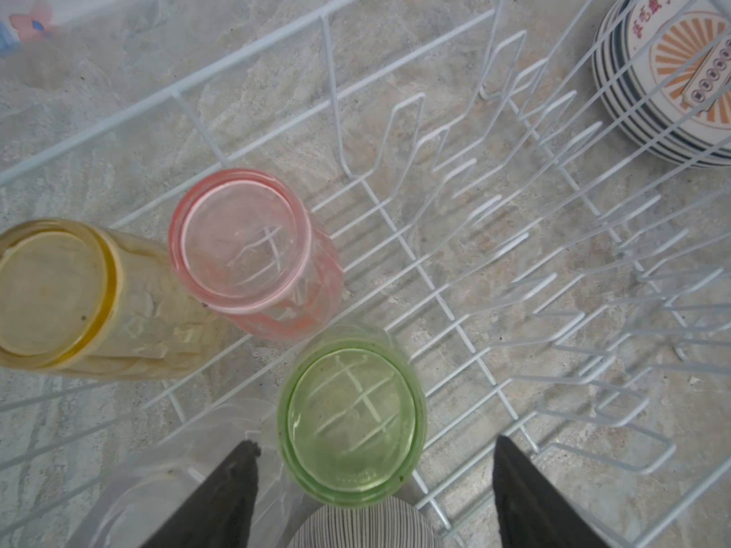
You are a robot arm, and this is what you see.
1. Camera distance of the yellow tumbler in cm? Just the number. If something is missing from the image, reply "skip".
13.4
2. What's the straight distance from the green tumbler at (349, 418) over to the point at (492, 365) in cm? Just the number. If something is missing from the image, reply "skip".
15.8
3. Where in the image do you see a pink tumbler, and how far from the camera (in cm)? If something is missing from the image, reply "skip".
(241, 242), 14.1 cm
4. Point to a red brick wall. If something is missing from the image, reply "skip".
skip
